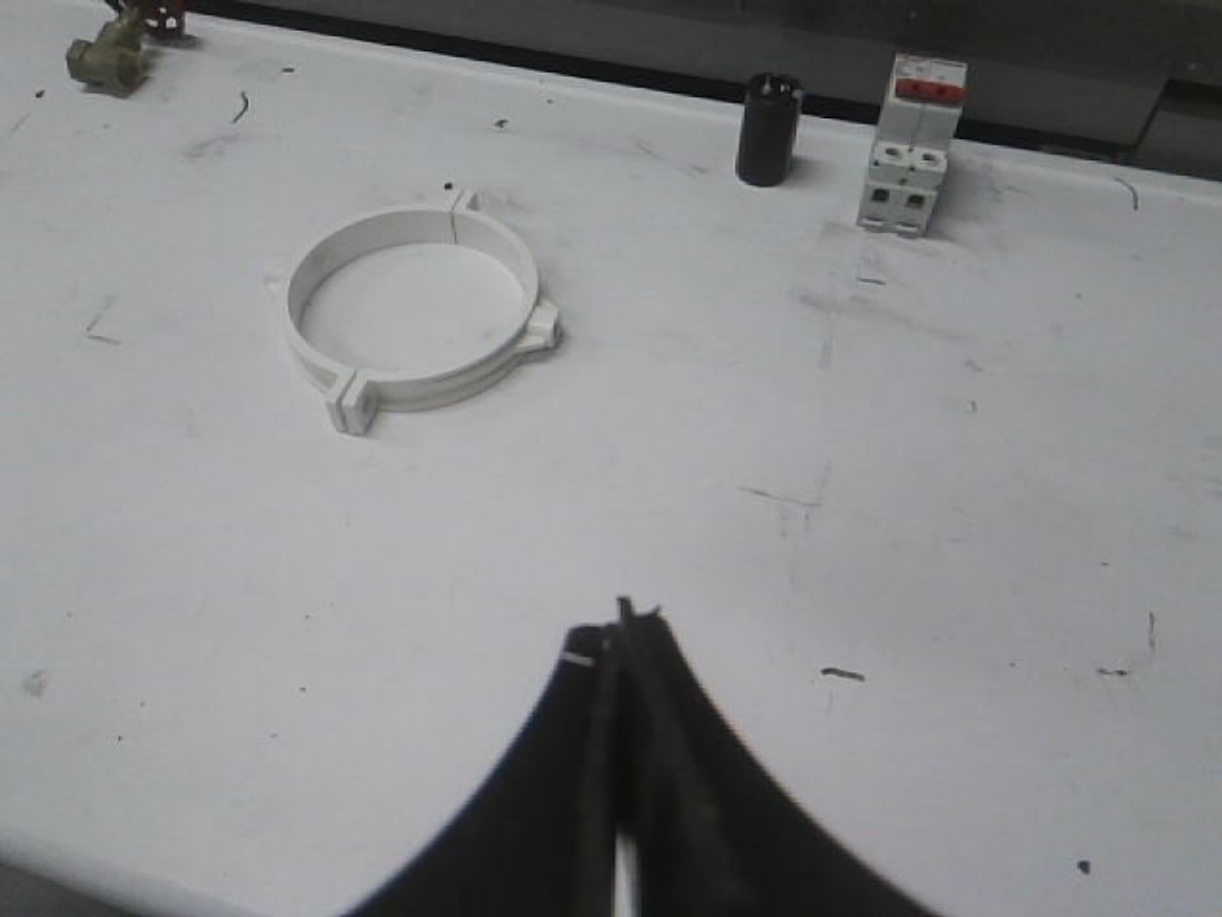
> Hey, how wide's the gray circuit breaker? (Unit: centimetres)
3.5
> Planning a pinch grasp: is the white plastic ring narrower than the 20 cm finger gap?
yes
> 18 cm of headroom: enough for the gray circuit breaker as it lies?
yes
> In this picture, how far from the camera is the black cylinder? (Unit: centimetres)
48.5
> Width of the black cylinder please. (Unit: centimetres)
2.9
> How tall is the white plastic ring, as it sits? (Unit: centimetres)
1.9
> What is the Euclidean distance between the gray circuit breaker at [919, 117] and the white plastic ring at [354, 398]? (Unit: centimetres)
29.8
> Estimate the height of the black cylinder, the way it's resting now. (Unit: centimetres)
5.3
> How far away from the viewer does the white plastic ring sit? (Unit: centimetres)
40.1
